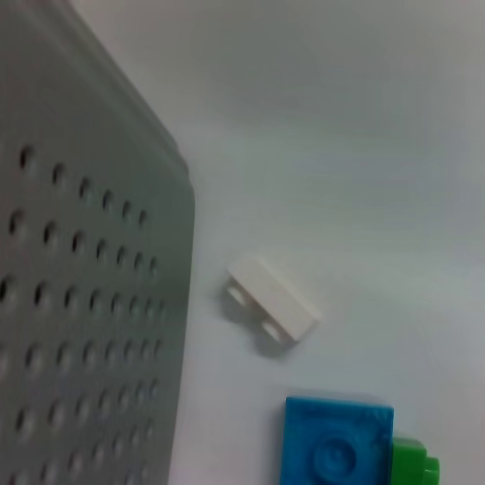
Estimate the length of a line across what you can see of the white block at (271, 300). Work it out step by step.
True span ~ 3.0 cm
Edges: (235, 264), (304, 333)
Span in pixels = sqrt((304 - 235)**2 + (333 - 264)**2) = 98 px
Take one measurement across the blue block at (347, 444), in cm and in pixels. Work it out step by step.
True span ~ 3.1 cm
Edges: (283, 440), (390, 448)
Span in pixels = sqrt((390 - 283)**2 + (448 - 440)**2) = 107 px
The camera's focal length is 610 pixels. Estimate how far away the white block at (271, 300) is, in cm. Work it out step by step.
Depth = focal length * true span / span in pixels = 610 * 3.0 / 98 = 18.7 cm
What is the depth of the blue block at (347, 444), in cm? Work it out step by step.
Depth = focal length * true span / span in pixels = 610 * 3.1 / 107 = 17.7 cm
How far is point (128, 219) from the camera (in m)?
0.138
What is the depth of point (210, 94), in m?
0.207
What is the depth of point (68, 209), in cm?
11.0
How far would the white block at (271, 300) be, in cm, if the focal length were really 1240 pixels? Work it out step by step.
Depth = focal length * true span / span in pixels = 1240 * 3.0 / 98 = 38.0 cm
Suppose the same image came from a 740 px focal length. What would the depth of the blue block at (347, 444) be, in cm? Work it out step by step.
Depth = focal length * true span / span in pixels = 740 * 3.1 / 107 = 21.4 cm
